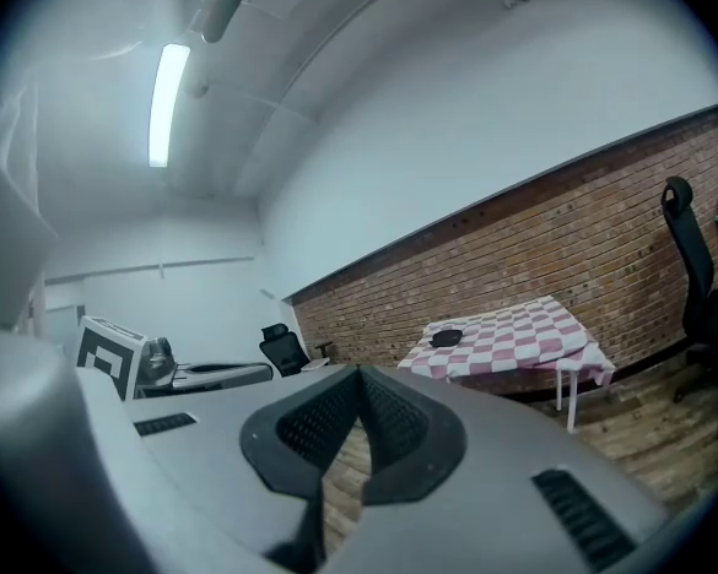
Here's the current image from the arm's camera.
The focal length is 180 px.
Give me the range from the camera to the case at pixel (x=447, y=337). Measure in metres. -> 0.87 m
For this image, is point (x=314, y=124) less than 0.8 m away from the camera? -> no
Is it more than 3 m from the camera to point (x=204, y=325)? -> no
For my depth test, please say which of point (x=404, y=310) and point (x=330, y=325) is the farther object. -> point (x=330, y=325)
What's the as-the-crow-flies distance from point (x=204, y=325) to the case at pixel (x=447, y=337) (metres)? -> 2.56 m
